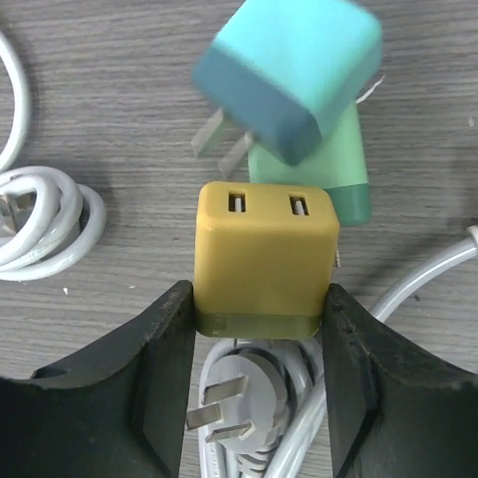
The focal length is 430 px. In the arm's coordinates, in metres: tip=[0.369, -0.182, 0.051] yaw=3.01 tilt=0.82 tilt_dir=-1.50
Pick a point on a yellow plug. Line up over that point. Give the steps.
Yellow plug: at (267, 224)
Spot straight below the gripper: (255, 293)
Offset right in the image ≈ 0.010 m
Offset up in the image ≈ 0.025 m
Image right, in the arm's axes = (cos(yaw), sin(yaw)) = (cos(3.01), sin(3.01)) = (-0.991, 0.131)
Image up, in the arm's axes = (-sin(yaw), cos(yaw)) = (-0.131, -0.991)
Move = offset right · image right + offset up · image up = 0.010 · (-0.991, 0.131) + 0.025 · (-0.131, -0.991) = (-0.013, -0.023) m
Target = tip + move = (0.369, -0.182) + (-0.013, -0.023) = (0.356, -0.205) m
Length of the move = √((-0.013)² + (-0.023)²) = 0.026 m
Lined up before the move (within 0.02 m)? 0.026 ≥ 0.02, so no
